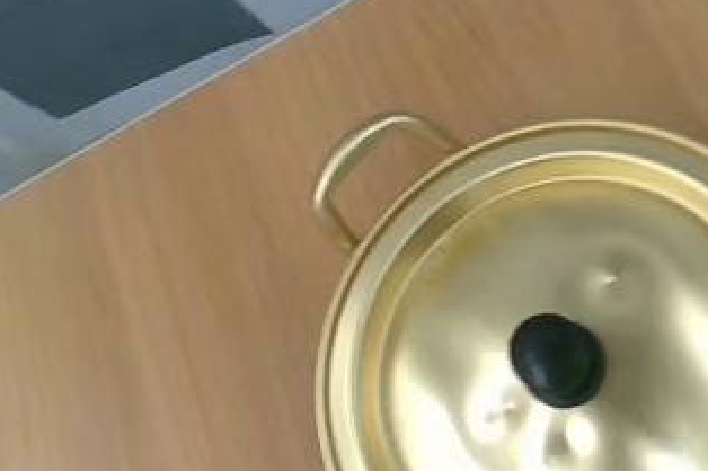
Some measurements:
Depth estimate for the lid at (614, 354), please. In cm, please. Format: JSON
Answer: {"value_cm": 28.4}
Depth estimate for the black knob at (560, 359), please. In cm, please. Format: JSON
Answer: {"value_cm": 25.3}
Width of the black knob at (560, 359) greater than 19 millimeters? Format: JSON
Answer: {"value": true}
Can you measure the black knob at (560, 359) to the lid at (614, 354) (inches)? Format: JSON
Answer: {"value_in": 1.4}
